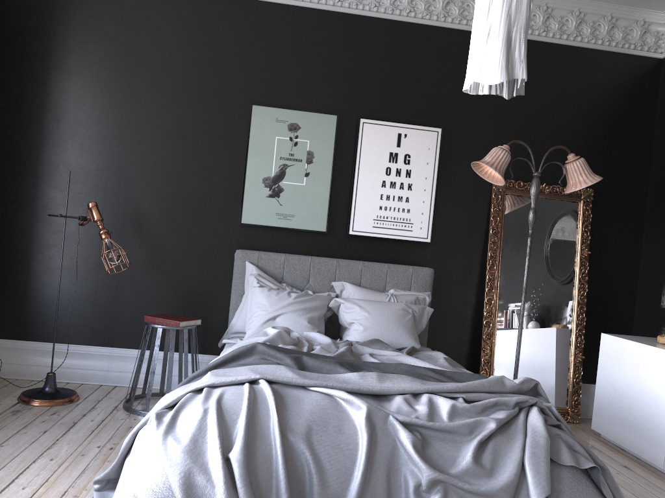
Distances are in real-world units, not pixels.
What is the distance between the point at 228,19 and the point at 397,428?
13.2ft

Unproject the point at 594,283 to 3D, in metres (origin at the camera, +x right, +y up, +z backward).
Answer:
(2.52, -0.22, -5.54)

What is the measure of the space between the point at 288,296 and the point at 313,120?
1.65 meters

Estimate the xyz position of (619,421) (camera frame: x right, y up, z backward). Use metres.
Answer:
(2.31, -1.29, -4.62)

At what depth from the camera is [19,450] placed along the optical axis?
11.2ft

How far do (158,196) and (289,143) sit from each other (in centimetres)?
125

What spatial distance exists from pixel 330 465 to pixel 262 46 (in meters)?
3.91

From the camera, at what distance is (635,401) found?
14.6 ft

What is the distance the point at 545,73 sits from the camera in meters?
5.43

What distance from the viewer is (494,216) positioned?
5.35 metres

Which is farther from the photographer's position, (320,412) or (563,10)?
(563,10)

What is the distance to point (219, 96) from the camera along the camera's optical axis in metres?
5.11

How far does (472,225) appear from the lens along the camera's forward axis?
5.39m

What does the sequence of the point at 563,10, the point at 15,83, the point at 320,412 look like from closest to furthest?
the point at 320,412 → the point at 15,83 → the point at 563,10

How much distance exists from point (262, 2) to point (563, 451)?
172 inches

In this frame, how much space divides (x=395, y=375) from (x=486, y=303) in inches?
98.1

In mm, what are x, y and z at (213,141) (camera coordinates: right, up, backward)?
(-1053, 1063, -5114)

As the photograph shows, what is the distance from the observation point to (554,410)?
2.99 meters

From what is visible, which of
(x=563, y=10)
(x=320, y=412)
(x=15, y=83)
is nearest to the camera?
(x=320, y=412)

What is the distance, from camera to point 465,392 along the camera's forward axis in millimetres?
2962

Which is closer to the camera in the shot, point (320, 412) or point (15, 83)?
point (320, 412)

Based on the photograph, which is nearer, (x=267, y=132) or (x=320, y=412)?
(x=320, y=412)

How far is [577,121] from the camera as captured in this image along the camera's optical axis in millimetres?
5477
